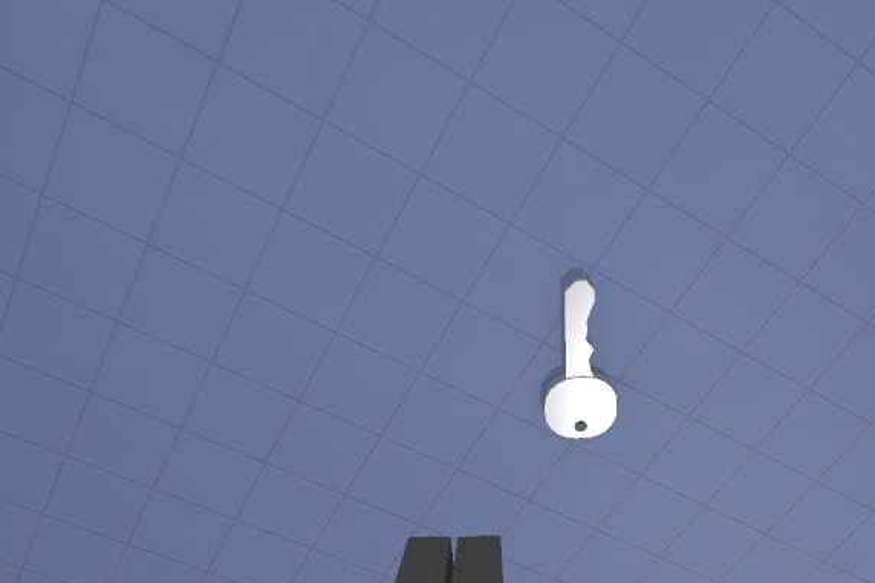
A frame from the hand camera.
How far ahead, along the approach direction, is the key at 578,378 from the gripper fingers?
around 10.9 centimetres
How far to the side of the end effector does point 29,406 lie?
13.6 centimetres to the left
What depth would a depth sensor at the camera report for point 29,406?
around 23.2 centimetres
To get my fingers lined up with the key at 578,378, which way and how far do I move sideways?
2.4 centimetres to the right
